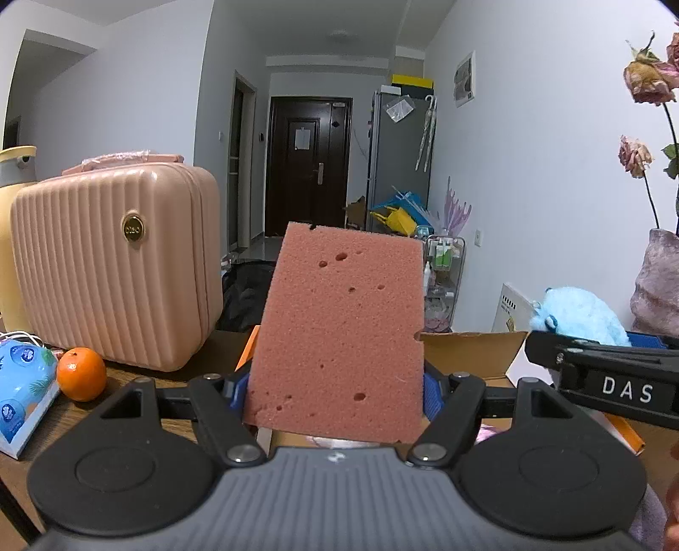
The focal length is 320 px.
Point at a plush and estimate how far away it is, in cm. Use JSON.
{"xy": [582, 316], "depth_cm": 13.6}
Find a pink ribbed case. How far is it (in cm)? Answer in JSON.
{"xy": [115, 263], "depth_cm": 26.7}
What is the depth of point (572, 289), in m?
0.15
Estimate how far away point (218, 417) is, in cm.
7.4
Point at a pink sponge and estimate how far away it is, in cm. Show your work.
Pixel: (340, 326)
Opposite edges: (261, 324), (422, 344)
Size in the image = √((422 − 261)² + (344 − 324)²) = 162 px
Physical size ≈ 6.6 cm
Distance = focal length × physical size / size in the image = 320 × 6.6 / 162 = 13.0 cm
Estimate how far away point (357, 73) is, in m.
3.79
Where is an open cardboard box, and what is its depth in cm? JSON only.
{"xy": [467, 352], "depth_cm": 34.4}
